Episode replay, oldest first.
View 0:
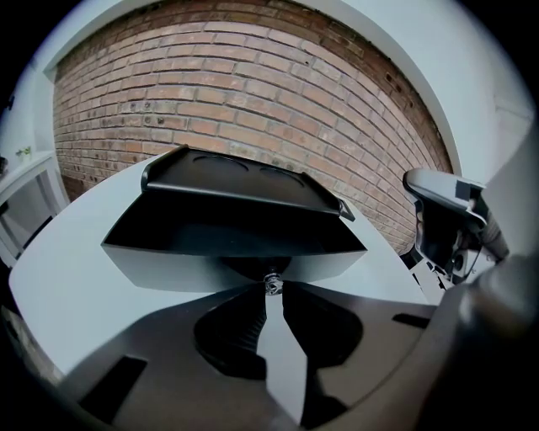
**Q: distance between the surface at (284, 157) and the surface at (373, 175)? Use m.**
A string stretched from the surface at (284, 157) to the surface at (373, 175) would measure 0.463 m.

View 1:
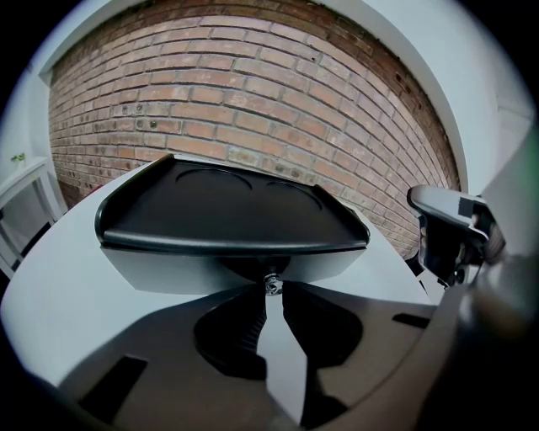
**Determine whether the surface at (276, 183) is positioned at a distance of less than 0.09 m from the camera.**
No.

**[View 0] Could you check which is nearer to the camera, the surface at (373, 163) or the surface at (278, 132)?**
Of the surface at (373, 163) and the surface at (278, 132), the camera is closer to the surface at (278, 132).

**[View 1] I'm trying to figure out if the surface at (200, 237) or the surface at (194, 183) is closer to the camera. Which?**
Depth-wise, of the surface at (200, 237) and the surface at (194, 183), the nearer is the surface at (200, 237).

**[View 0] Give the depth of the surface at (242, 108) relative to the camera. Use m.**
The distance between the lens and the surface at (242, 108) is 0.355 m.

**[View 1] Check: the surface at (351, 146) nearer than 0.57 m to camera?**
Yes.

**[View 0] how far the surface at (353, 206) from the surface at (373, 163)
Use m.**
The direct distance between the surface at (353, 206) and the surface at (373, 163) works out to 0.242 m.

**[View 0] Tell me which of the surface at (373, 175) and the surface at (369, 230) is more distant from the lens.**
Depth comparison of the surface at (373, 175) and the surface at (369, 230): the farther is the surface at (373, 175).

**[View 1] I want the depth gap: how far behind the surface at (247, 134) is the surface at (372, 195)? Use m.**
How much farther the surface at (372, 195) is than the surface at (247, 134) from the camera: 0.154 m.

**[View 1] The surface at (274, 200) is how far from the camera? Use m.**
The surface at (274, 200) is at a depth of 0.142 m.

